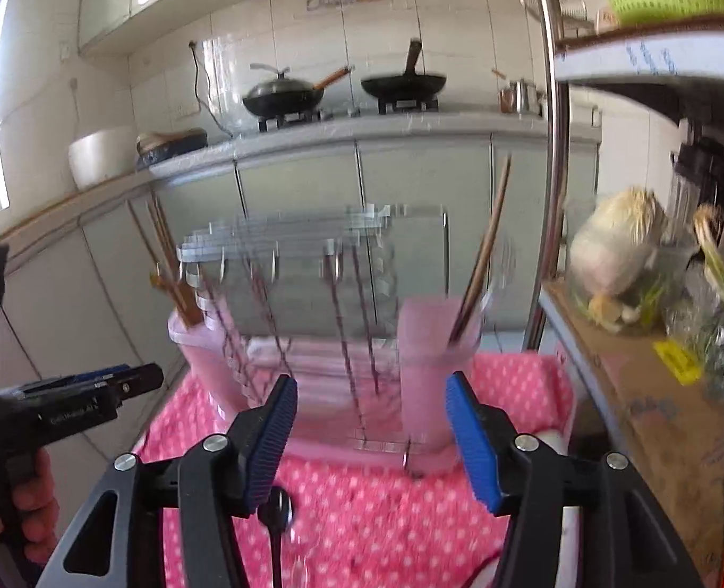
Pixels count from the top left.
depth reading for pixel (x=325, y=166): 94 cm.
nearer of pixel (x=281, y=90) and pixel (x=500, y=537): Pixel (x=500, y=537).
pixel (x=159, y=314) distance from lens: 108 cm.
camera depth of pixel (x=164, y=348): 110 cm.
